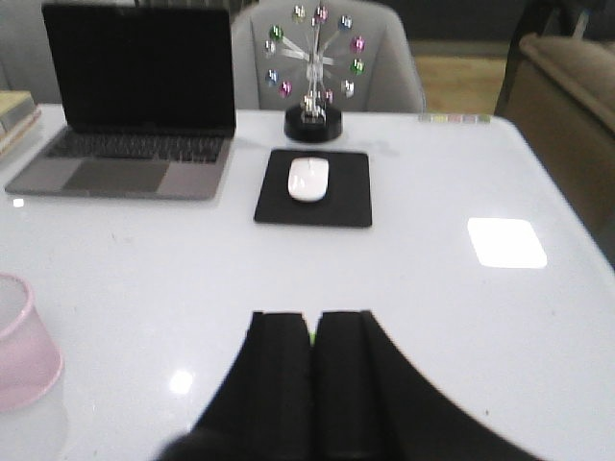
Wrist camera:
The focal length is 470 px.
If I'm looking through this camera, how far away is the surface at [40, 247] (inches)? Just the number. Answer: 23.6
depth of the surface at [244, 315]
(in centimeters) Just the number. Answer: 51.8
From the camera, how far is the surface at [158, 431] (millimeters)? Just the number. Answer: 418
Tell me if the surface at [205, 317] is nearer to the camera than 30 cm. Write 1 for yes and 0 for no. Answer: 0
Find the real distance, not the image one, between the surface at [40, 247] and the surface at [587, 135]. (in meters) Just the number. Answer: 1.255
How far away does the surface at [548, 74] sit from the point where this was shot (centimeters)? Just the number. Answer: 143.2
